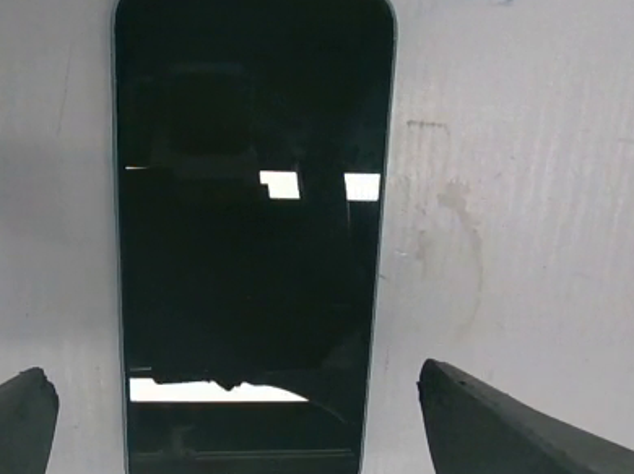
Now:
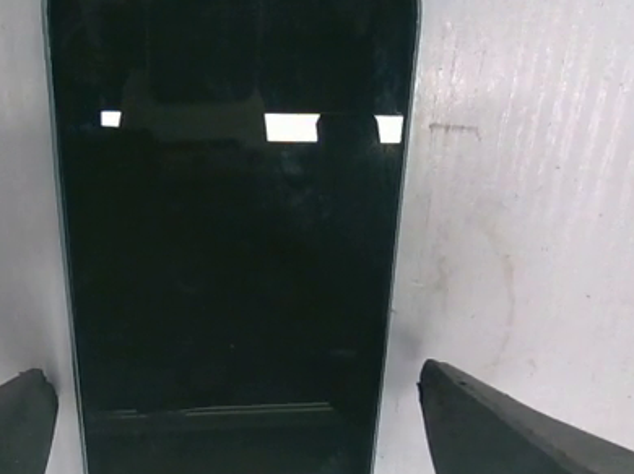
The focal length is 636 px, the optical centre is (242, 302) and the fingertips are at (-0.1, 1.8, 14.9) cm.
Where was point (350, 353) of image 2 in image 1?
[345, 306]
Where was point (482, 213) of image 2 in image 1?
[452, 195]
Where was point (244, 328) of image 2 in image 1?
[258, 284]
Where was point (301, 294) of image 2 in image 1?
[304, 257]
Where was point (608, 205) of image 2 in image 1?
[556, 190]
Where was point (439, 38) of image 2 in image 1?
[413, 53]
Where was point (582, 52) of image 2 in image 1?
[527, 66]
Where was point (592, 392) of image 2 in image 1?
[554, 354]
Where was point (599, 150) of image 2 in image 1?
[545, 144]
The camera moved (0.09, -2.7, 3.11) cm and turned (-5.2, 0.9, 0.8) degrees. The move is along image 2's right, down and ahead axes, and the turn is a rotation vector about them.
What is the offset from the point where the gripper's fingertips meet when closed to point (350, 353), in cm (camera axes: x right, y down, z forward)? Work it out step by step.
Match in image 1: (345, 306)
Lens distortion: small
Corrected for the turn = (345, 306) rotated by (5.2, -0.9, -0.8) degrees = (335, 247)
Parallax in y = 247 − 353 = -106 px
Pixels from centre = 247 − 302 = -55 px
Depth = (focal length × move down − pixels from centre × move ahead) ÷ parallax = (636 × (-2.7) − (-55) × 3.11) ÷ (-106) = (-1717.2 − (-171.05)) ÷ (-106) = -1546.15 ÷ (-106) = 14.6 cm
Right of the camera = (x − centre x) × depth ÷ focal length = (350 − 242) × 14.6 ÷ 636 = 2.5 cm
Down from the camera = (y − centre y) × depth ÷ focal length = (353 − 302) × 14.6 ÷ 636 = 1.2 cm
From the fingertips = (right, down, depth) − fingertips = (2.5, 1.2, 14.6) − (-0.1, 1.8, 14.9) = (2.6, -0.6, -0.3) cm
Between the fingers? maybe
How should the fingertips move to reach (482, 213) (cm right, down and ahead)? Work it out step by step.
Match in image 1: (452, 195)
Lens distortion: small
Corrected for the turn = (452, 195) rotated by (5.2, -0.9, -0.8) degrees = (443, 132)
Parallax in y = 132 − 213 = -81 px
Pixels from centre = 132 − 302 = -170 px
Depth = (focal length × move down − pixels from centre × move ahead) ÷ parallax = (636 × (-2.7) − (-170) × 3.11) ÷ (-81) = (-1717.2 − (-528.7)) ÷ (-81) = -1188.5 ÷ (-81) = 14.7 cm
Right of the camera = (x − centre x) × depth ÷ focal length = (482 − 242) × 14.7 ÷ 636 = 5.5 cm
Down from the camera = (y − centre y) × depth ÷ focal length = (213 − 302) × 14.7 ÷ 636 = -2.1 cm
From the fingertips = (right, down, depth) − fingertips = (5.5, -2.1, 14.7) − (-0.1, 1.8, 14.9) = (5.6, -3.9, -0.2) cm
Between the fingers? no
